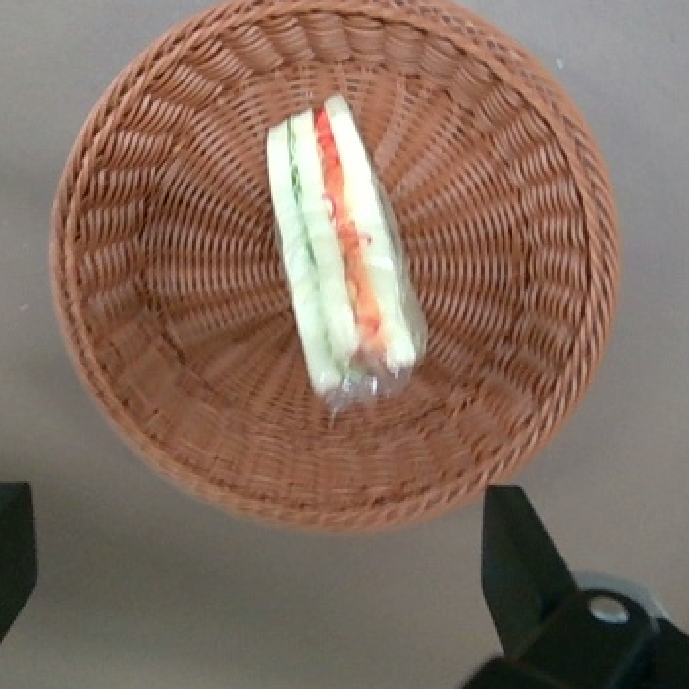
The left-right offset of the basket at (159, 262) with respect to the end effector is 8 cm left.
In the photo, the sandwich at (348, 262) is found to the right of the gripper.
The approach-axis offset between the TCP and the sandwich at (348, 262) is 18 cm.
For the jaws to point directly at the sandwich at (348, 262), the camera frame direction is up.
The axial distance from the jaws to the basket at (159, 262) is 28 cm.
